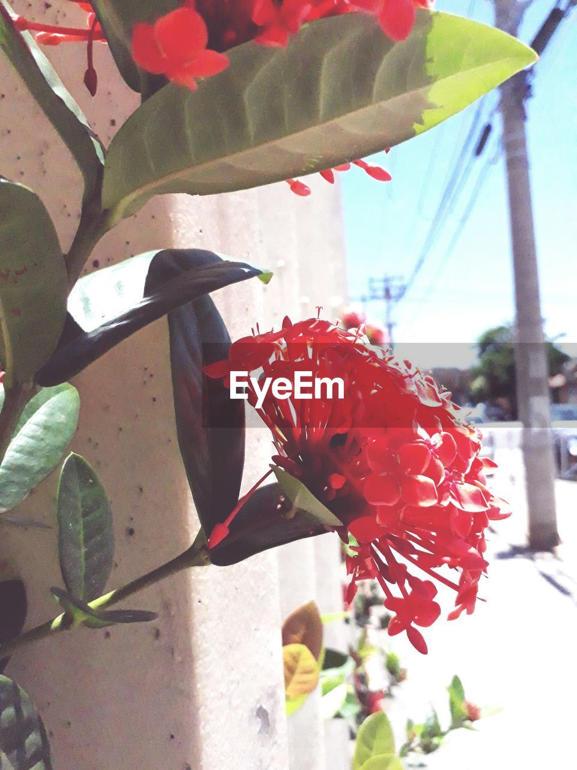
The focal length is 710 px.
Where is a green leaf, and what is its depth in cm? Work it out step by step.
Location: (305, 106)
Edges: (106, 170), (518, 41)
Apparent size = sqrt((518 - 106)^2 + (170 - 41)^2) = 432 px
Real size ≈ 10.6 cm
Distance from the camera = focal length * real size / apparent size = 710 * 10.6 / 432 = 17.4 cm
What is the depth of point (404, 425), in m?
0.207
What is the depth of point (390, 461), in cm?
19.3
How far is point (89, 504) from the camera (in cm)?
25.0
